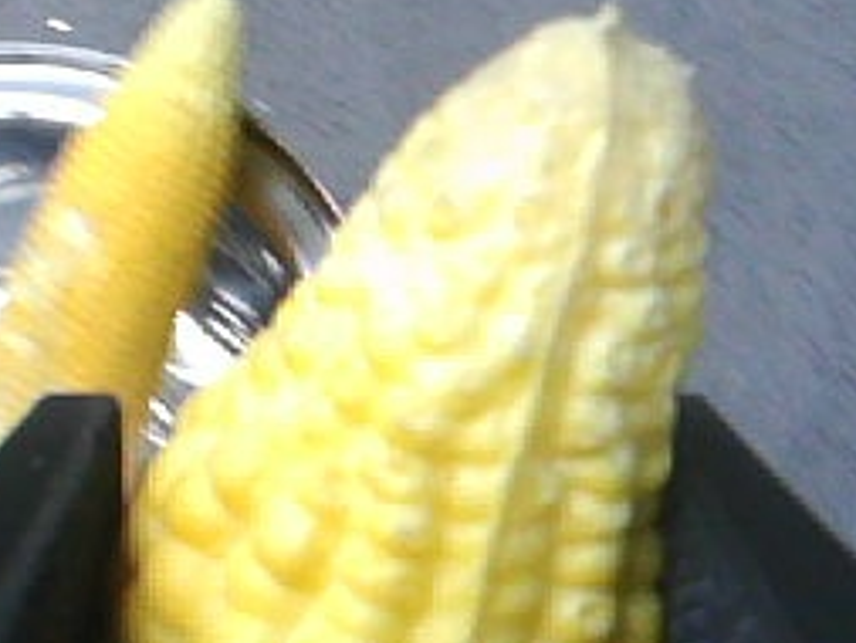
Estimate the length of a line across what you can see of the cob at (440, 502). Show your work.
Real size: about 3.2 cm
Edge pixels: (158, 459), (653, 535)
Size in pixels = sqrt((653 - 158)^2 + (535 - 459)^2) = 501 px
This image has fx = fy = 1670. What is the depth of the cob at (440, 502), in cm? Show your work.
Distance from the camera = focal length * real size / size in pixels = 1670 * 3.2 / 501 = 10.7 cm
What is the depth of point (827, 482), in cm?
52.2
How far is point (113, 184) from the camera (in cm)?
43.5
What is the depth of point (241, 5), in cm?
67.0
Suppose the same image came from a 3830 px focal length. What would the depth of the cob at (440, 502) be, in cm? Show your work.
Distance from the camera = focal length * real size / size in pixels = 3830 * 3.2 / 501 = 24.5 cm
